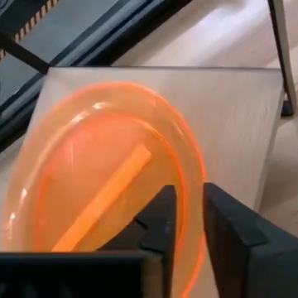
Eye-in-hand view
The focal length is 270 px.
**Question:** Along the approach direction, how far is the shelf board at (241,124) past the fingertips (mm)? A rough figure will do. Tell me briefly.
**Answer:** 39 millimetres more.

**Question:** The shelf board at (241,124) sideways from the fingers: how far (mm)? A rough figure will do. Tell me briefly.
**Answer:** 29 millimetres right.

